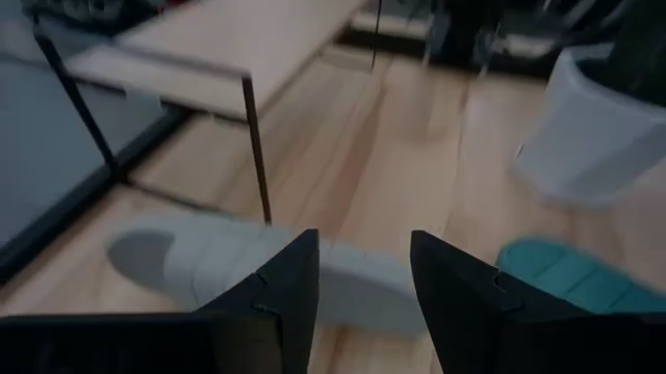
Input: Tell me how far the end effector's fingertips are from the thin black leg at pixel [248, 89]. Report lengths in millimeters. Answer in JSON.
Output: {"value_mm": 175}
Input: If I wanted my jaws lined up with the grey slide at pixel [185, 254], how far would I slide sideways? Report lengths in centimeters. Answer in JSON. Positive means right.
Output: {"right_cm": -11.0}
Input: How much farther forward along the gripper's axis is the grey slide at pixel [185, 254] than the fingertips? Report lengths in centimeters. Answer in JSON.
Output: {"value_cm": 9.9}
